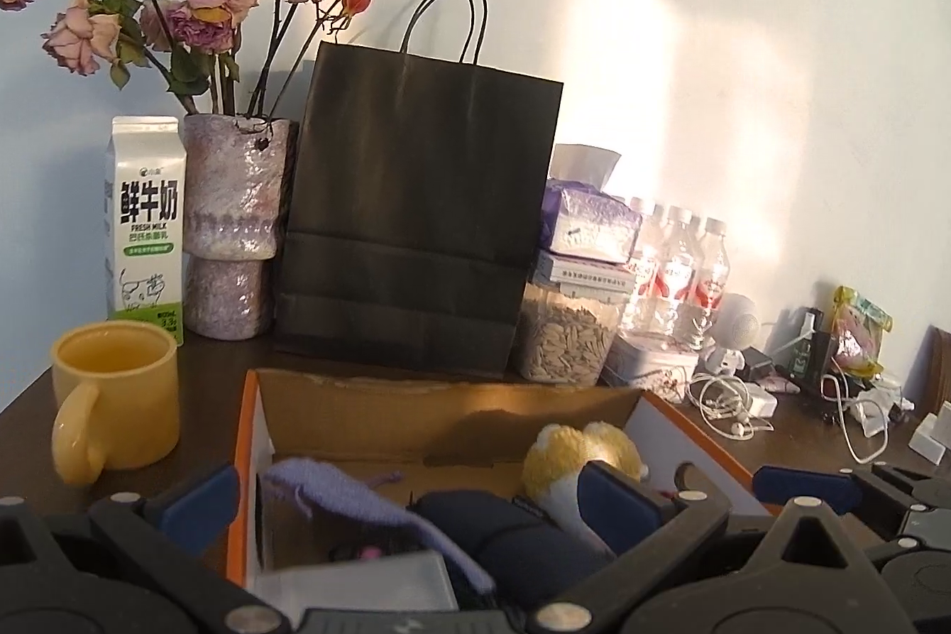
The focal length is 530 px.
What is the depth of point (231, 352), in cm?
53.5
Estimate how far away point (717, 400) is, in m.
0.593
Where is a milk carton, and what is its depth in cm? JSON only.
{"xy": [144, 216], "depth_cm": 44.9}
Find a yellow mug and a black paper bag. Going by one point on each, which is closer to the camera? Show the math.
Yellow mug: pixel (119, 397), depth ≈ 30.3 cm
Black paper bag: pixel (421, 209), depth ≈ 52.8 cm
Compare the depths: 30.3 < 52.8
Answer: yellow mug
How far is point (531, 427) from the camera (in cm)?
41.6
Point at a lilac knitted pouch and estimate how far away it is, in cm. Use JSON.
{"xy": [336, 490], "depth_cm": 28.3}
